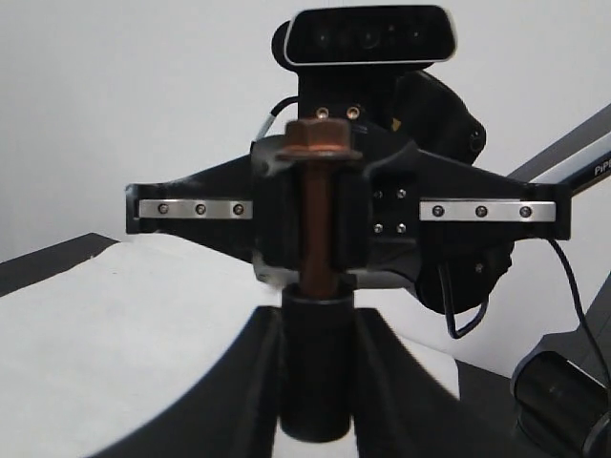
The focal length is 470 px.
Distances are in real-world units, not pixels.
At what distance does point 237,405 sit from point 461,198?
122 millimetres

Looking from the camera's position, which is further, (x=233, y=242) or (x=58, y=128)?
(x=58, y=128)

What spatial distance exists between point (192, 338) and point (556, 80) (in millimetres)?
537

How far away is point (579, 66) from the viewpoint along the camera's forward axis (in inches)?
20.85

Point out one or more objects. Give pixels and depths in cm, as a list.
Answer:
- black sleeve [317, 373]: 10.2 cm
- copper-brown bolt [317, 219]: 10.0 cm

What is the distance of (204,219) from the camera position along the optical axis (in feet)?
0.581

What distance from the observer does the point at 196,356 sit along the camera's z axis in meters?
0.574

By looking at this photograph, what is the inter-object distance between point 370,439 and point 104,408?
449 millimetres

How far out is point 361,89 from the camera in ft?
0.602

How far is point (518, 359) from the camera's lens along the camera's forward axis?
710 mm

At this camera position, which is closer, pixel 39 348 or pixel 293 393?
pixel 293 393

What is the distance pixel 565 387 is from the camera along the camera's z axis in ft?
1.293

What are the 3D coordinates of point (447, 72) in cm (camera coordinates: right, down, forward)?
(17.2, -16.6, 57.8)

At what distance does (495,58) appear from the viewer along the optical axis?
0.556 meters

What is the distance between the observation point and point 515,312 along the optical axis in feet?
2.278

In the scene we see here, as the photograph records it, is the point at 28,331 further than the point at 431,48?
Yes

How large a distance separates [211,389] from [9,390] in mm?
477

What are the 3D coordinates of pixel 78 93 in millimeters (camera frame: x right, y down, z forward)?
(-370, -187, 774)
